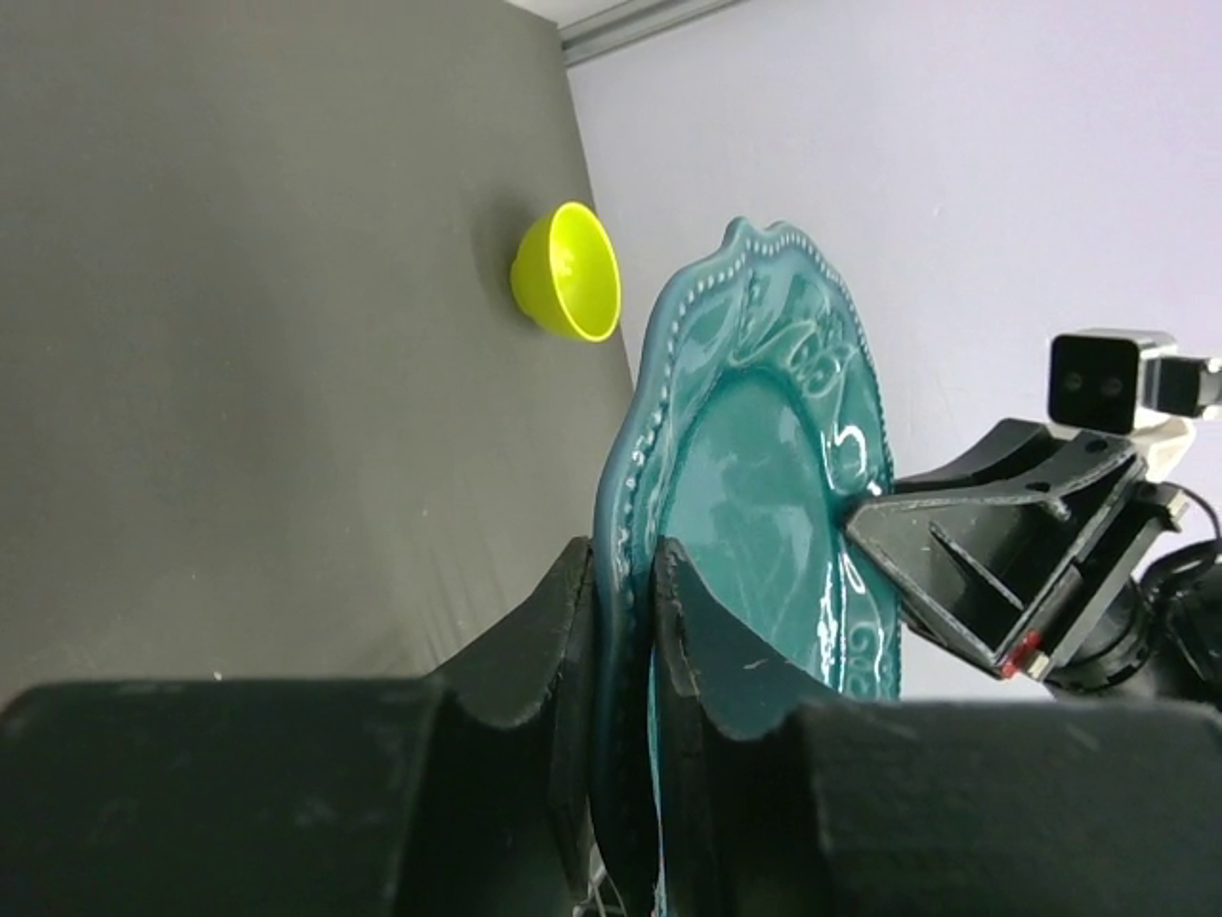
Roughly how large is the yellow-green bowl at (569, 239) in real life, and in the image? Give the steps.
True size ≈ 10.3 cm
Edges: (566, 203), (566, 335)
Size in the image = 335 - 203 = 132 px
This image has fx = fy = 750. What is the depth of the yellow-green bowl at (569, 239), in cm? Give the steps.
Depth = focal length × true size / size in the image = 750 × 10.3 / 132 = 58.5 cm
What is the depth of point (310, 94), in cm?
43.8
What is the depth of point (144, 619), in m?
0.331
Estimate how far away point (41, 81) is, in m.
0.312
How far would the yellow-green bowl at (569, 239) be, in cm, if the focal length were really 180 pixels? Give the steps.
Depth = focal length × true size / size in the image = 180 × 10.3 / 132 = 14.0 cm
